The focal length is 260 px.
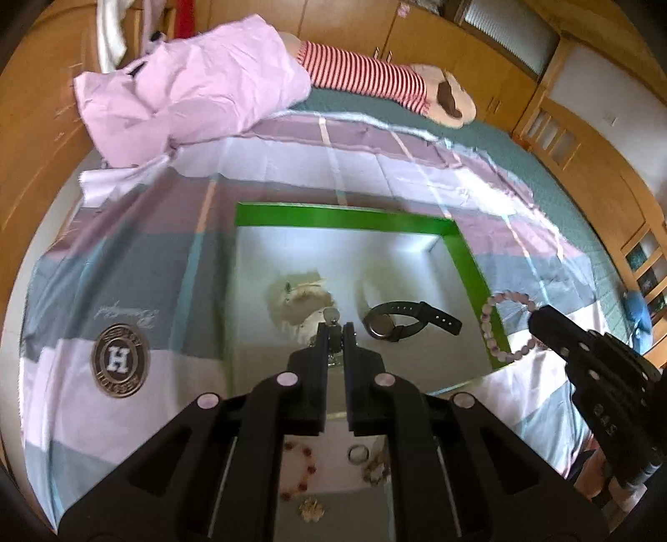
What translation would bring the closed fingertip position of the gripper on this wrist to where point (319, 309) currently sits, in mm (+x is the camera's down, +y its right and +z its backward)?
(6, -12, -111)

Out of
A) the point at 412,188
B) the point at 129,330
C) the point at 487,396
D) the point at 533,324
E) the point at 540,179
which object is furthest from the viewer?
the point at 540,179

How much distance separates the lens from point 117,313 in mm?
209

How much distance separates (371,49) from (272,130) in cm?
78.6

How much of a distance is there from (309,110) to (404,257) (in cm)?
48.6

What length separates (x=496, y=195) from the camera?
517mm

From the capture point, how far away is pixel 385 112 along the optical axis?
0.72m

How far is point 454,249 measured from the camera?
0.32 metres

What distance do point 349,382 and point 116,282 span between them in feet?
1.00

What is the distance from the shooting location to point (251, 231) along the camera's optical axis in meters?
0.28

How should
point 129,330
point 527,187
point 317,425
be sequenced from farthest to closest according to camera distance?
1. point 527,187
2. point 129,330
3. point 317,425

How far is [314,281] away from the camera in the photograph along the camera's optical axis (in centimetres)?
29.6

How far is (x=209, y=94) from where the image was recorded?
14.54 inches

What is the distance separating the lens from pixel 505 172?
674 millimetres

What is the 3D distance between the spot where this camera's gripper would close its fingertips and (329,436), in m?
0.14

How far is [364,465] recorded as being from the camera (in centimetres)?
18.9

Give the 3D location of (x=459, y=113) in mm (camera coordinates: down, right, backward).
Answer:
(-601, 497, -795)

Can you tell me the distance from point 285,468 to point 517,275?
481 millimetres

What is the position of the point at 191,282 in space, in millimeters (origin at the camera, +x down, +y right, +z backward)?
(18, -159, -258)

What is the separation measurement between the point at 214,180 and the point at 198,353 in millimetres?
266

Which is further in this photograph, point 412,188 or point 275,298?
point 412,188

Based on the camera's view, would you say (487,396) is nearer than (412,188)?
Yes

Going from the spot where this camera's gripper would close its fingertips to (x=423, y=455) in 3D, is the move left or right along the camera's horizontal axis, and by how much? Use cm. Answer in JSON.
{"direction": "right", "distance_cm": 2.1}

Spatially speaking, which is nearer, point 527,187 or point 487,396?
point 487,396

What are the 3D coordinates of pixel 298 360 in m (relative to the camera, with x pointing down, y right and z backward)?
(0.036, -0.013, -0.091)

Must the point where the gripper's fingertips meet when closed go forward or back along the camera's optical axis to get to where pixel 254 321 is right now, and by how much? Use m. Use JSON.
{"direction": "forward", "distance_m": 0.122}

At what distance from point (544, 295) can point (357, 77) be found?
0.88m
